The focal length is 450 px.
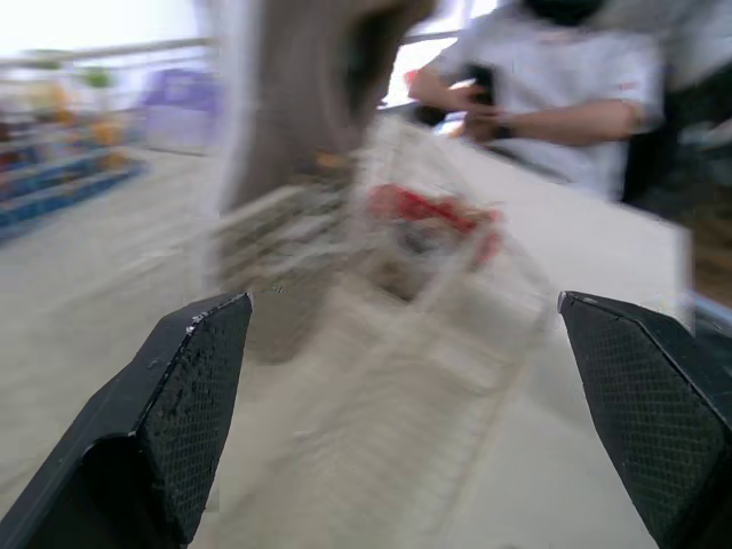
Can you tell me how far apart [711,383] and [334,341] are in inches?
13.30

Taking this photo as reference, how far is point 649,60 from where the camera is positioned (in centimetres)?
87.9

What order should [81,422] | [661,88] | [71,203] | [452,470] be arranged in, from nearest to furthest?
[81,422] → [452,470] → [71,203] → [661,88]

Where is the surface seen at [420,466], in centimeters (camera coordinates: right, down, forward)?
(3.7, 13.5, 31.4)

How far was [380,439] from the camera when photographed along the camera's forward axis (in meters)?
0.325

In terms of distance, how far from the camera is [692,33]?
868mm

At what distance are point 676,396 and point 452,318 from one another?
0.370 meters

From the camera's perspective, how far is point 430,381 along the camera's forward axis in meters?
0.373

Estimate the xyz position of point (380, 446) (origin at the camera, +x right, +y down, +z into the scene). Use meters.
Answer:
(0.009, 0.124, 0.321)

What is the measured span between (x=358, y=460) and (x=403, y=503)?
0.041m

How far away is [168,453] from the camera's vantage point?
63 millimetres

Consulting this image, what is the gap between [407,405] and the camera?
35.1 centimetres

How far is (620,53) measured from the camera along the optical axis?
882 mm

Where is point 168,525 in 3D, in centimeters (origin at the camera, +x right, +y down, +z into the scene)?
(-2.9, 3.7, 6.4)

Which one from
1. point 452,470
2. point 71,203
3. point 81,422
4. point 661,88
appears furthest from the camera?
point 661,88

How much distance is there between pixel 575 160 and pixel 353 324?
0.758 meters

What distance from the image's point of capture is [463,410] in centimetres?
35.6

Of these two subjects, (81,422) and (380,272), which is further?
(380,272)

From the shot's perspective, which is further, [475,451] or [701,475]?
[475,451]

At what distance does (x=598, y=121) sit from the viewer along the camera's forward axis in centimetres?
89.1

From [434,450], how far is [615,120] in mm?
830

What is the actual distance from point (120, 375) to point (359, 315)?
35.1 centimetres
